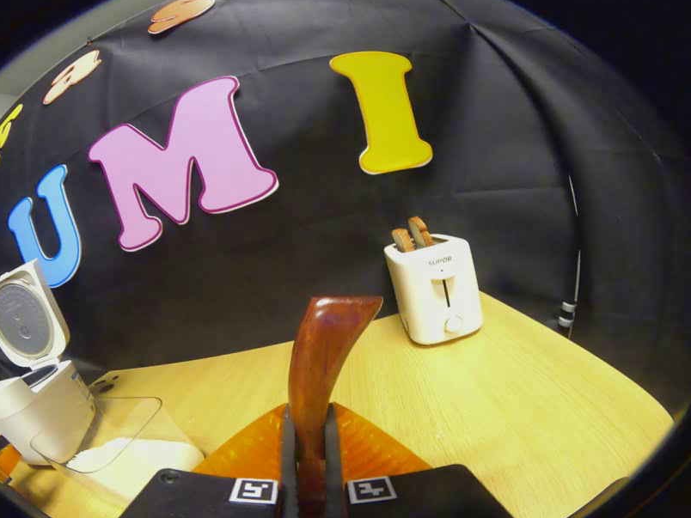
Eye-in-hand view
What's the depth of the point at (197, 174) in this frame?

~0.426 m

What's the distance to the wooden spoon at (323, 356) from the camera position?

~0.094 m

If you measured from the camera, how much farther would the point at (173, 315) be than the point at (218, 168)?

~0.071 m

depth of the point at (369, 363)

~0.408 m

